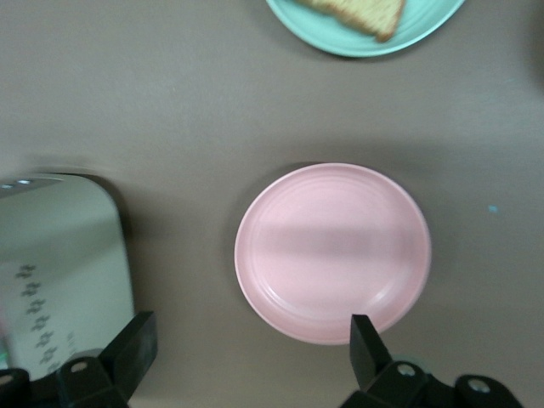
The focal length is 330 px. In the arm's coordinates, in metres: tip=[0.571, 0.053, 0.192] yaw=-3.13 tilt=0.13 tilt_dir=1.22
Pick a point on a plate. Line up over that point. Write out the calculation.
Plate: pixel (333, 246)
Where the gripper would land: (273, 228)
Gap right in the picture ≈ 0.066 m
Gap up in the picture ≈ -0.022 m
Picture right, in the arm's axes = (cos(yaw), sin(yaw)) = (cos(-3.13), sin(-3.13)) = (-1.000, -0.012)
Picture up, in the arm's axes = (-sin(yaw), cos(yaw)) = (0.012, -1.000)
Move = gap right · picture right + gap up · picture up = 0.066 · (-1.000, -0.012) + (-0.022) · (0.012, -1.000) = (-0.066, 0.021) m
Target = tip + move = (0.571, 0.053) + (-0.066, 0.021) = (0.505, 0.074) m
Distance to move = √((-0.066)² + 0.021²) = 0.069 m
Lined up to begin with (within 0.02 m)? 0.069 ≥ 0.02, so no
